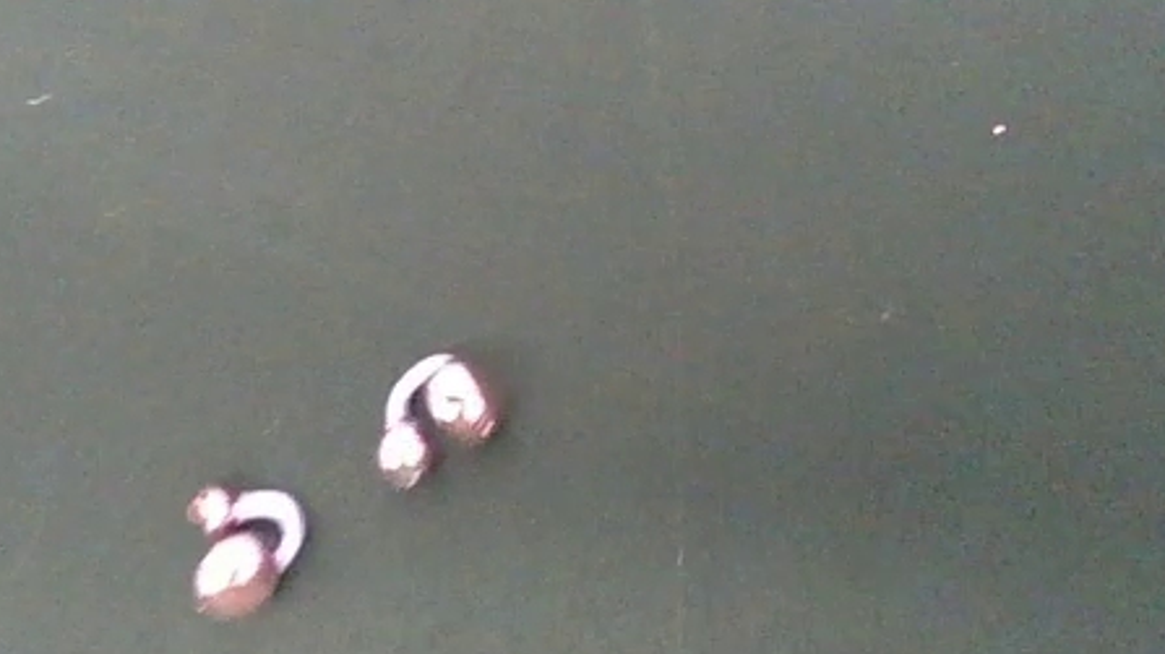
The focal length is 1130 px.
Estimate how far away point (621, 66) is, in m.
0.268
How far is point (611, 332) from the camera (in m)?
0.247
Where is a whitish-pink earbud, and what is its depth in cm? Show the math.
Pixel: (248, 522)
Edges: (247, 493), (247, 613)
Apparent span = 613 - 493 = 120 px
Real span ≈ 2.7 cm
Distance = focal length * real span / apparent span = 1130 * 2.7 / 120 = 25.4 cm
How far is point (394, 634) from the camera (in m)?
0.240
